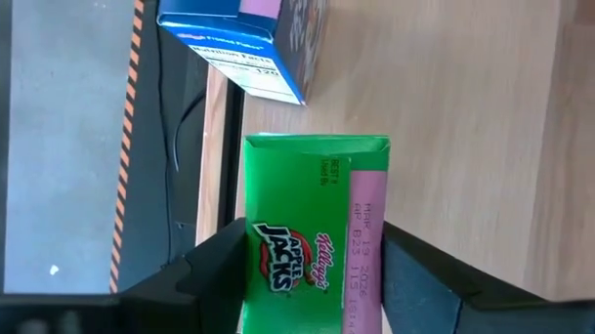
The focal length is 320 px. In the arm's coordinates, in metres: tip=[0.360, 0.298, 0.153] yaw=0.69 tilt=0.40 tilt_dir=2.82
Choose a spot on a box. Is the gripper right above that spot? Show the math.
Box: at (316, 175)
Going straight down, the gripper lands at: (313, 233)
Error right in the image ≈ 0.004 m
Error up in the image ≈ 0.021 m
Image right, in the arm's axes = (cos(yaw), sin(yaw)) = (cos(0.69), sin(0.69)) = (0.771, 0.637)
Image up, in the arm's axes = (-sin(yaw), cos(yaw)) = (-0.637, 0.771)
Move = error right × image right + error up × image up = 0.004 × (0.771, 0.637) + 0.021 × (-0.637, 0.771) = (-0.010, 0.019) m
New position = tip + move = (0.360, 0.298) + (-0.010, 0.019) = (0.350, 0.317) m
Distance to move = √((-0.010)² + 0.019²) = 0.021 m
Lined up (within 0.02 m)? 0.021 ≥ 0.02, so no
